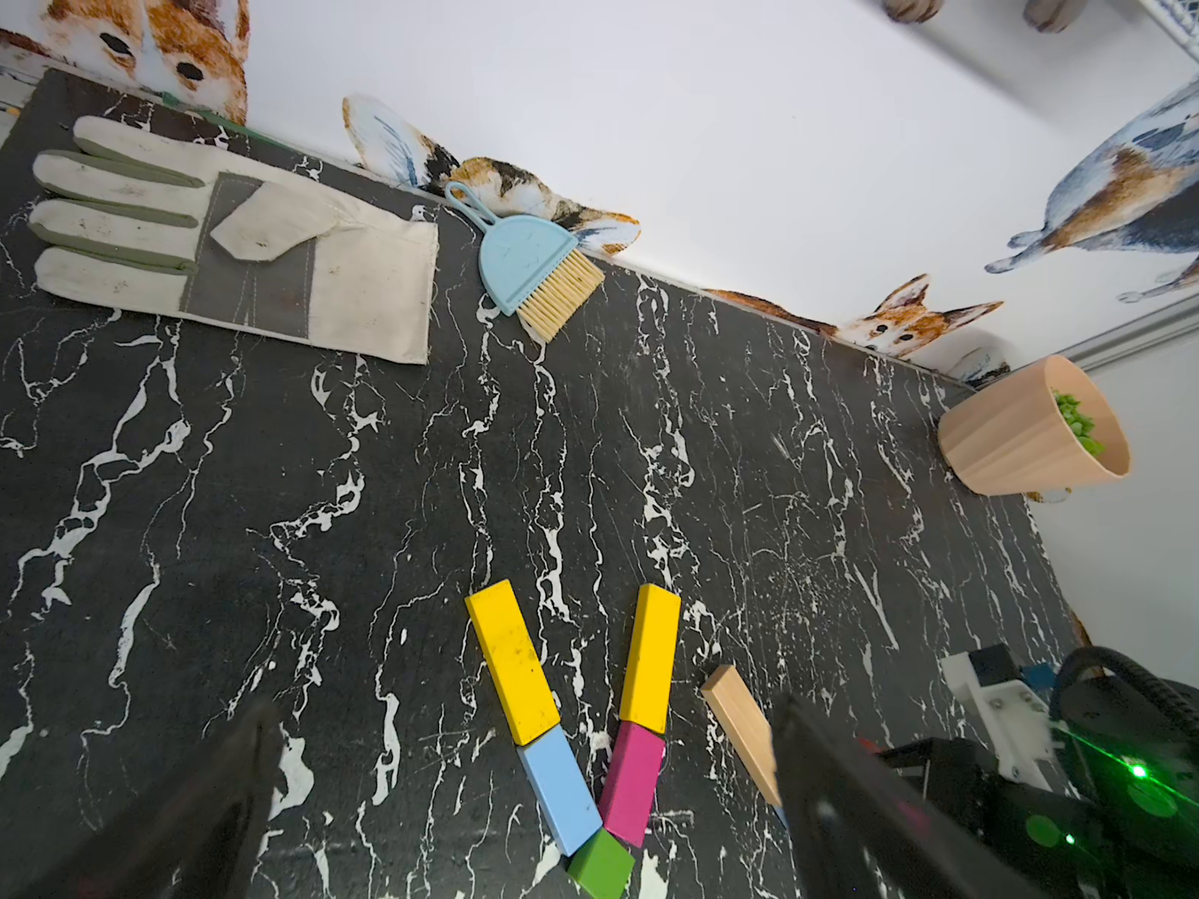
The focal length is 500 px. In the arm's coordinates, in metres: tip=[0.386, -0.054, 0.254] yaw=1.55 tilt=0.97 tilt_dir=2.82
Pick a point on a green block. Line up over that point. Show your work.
Green block: pixel (603, 863)
Going straight down, the gripper lands at: (366, 701)
Offset right in the image ≈ 0.143 m
Offset up in the image ≈ -0.081 m
Image right, in the arm's axes = (cos(yaw), sin(yaw)) = (cos(1.55), sin(1.55)) = (0.021, 1.000)
Image up, in the arm's axes = (-sin(yaw), cos(yaw)) = (-1.000, 0.021)
Move = offset right · image right + offset up · image up = 0.143 · (0.021, 1.000) + (-0.081) · (-1.000, 0.021) = (0.084, 0.141) m
New position = tip + move = (0.386, -0.054) + (0.084, 0.141) = (0.470, 0.087) m
Length of the move = √(0.084² + 0.141²) = 0.164 m
Lined up already (within 0.02 m)? 0.164 ≥ 0.02, so no
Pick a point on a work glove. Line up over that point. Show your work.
Work glove: pixel (189, 232)
Going straight down, the gripper lands at: (366, 701)
Offset right in the image ≈ -0.154 m
Offset up in the image ≈ 0.270 m
Image right, in the arm's axes = (cos(yaw), sin(yaw)) = (cos(1.55), sin(1.55)) = (0.021, 1.000)
Image up, in the arm's axes = (-sin(yaw), cos(yaw)) = (-1.000, 0.021)
Move = offset right · image right + offset up · image up = -0.154 · (0.021, 1.000) + 0.270 · (-1.000, 0.021) = (-0.273, -0.148) m
New position = tip + move = (0.386, -0.054) + (-0.273, -0.148) = (0.113, -0.202) m
Length of the move = √((-0.273)² + (-0.148)²) = 0.311 m
Lined up already (within 0.02 m)? 0.311 ≥ 0.02, so no
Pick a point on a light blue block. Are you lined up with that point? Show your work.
Light blue block: pixel (563, 797)
Going straight down, the gripper lands at: (366, 701)
Offset right in the image ≈ 0.118 m
Offset up in the image ≈ -0.049 m
Image right, in the arm's axes = (cos(yaw), sin(yaw)) = (cos(1.55), sin(1.55)) = (0.021, 1.000)
Image up, in the arm's axes = (-sin(yaw), cos(yaw)) = (-1.000, 0.021)
Move = offset right · image right + offset up · image up = 0.118 · (0.021, 1.000) + (-0.049) · (-1.000, 0.021) = (0.051, 0.117) m
New position = tip + move = (0.386, -0.054) + (0.051, 0.117) = (0.437, 0.063) m
Length of the move = √(0.051² + 0.117²) = 0.128 m
Lined up (within 0.02 m)? 0.128 ≥ 0.02, so no
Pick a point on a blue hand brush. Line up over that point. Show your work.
Blue hand brush: pixel (539, 276)
Going straight down, the gripper lands at: (366, 701)
Offset right in the image ≈ 0.104 m
Offset up in the image ≈ 0.320 m
Image right, in the arm's axes = (cos(yaw), sin(yaw)) = (cos(1.55), sin(1.55)) = (0.021, 1.000)
Image up, in the arm's axes = (-sin(yaw), cos(yaw)) = (-1.000, 0.021)
Move = offset right · image right + offset up · image up = 0.104 · (0.021, 1.000) + 0.320 · (-1.000, 0.021) = (-0.318, 0.111) m
New position = tip + move = (0.386, -0.054) + (-0.318, 0.111) = (0.068, 0.057) m
Length of the move = √((-0.318)² + 0.111²) = 0.337 m
Lined up already (within 0.02 m)? 0.337 ≥ 0.02, so no
